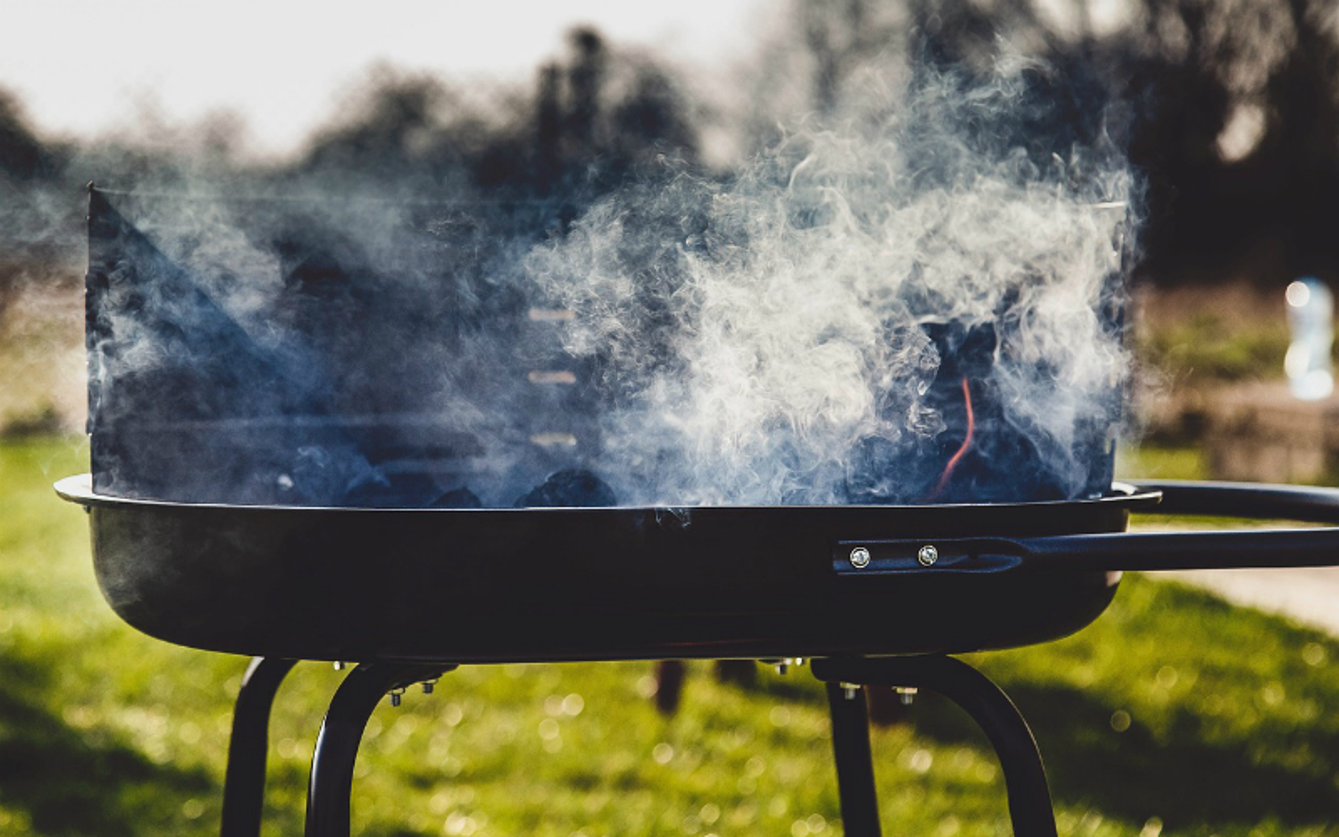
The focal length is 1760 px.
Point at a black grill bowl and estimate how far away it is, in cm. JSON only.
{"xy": [584, 576], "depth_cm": 82.2}
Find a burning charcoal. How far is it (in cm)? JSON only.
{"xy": [569, 491], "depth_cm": 98.8}
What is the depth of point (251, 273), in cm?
104.5
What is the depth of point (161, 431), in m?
0.98
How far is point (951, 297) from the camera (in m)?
1.00
